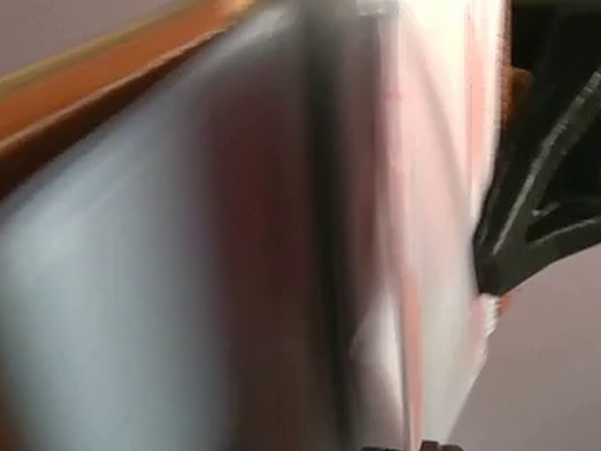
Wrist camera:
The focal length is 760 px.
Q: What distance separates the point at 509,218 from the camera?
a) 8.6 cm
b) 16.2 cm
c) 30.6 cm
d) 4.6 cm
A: b) 16.2 cm
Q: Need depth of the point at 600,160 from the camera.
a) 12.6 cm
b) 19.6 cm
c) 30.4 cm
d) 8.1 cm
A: b) 19.6 cm
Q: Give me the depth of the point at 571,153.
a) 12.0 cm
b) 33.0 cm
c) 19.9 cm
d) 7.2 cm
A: c) 19.9 cm
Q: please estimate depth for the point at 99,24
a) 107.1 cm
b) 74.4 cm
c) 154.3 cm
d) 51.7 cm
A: b) 74.4 cm
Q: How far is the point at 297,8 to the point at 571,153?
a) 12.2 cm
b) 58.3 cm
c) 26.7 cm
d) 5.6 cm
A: a) 12.2 cm
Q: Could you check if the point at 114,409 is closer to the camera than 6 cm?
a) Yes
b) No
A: b) No
